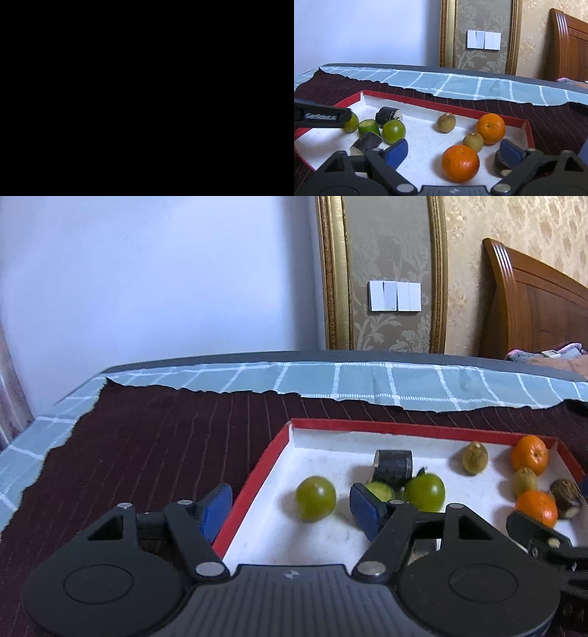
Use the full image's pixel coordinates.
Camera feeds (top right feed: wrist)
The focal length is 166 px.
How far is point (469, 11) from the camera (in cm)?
71.8
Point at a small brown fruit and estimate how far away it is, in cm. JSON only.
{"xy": [473, 142], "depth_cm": 19.8}
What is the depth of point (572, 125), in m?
0.270
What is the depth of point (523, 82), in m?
0.477
